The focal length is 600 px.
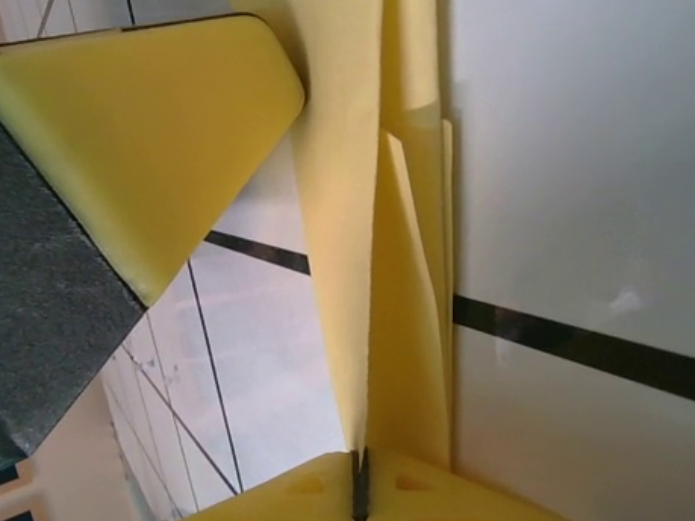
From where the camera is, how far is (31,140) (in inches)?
2.70

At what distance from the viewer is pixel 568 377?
0.205ft

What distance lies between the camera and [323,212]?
94 millimetres

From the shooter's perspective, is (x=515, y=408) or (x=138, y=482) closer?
(x=515, y=408)

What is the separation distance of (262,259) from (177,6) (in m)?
0.061

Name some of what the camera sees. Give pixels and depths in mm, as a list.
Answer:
- paper [374, 200]: 81 mm

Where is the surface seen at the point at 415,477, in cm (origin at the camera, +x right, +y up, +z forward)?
(0.9, -2.9, 8.0)

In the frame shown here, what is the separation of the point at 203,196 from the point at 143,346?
267mm

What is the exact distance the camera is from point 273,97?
8.6cm

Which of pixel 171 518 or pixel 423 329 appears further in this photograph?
pixel 171 518

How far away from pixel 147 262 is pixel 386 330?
0.113ft

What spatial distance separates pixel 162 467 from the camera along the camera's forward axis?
1.291ft

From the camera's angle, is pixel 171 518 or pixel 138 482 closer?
pixel 171 518

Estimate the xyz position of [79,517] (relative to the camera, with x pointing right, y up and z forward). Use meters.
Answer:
(-0.330, -0.316, 0.729)

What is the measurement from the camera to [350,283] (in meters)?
0.091

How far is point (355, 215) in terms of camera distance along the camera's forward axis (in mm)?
85

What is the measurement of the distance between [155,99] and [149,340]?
0.795 ft

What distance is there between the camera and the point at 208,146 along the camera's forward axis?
0.080 m
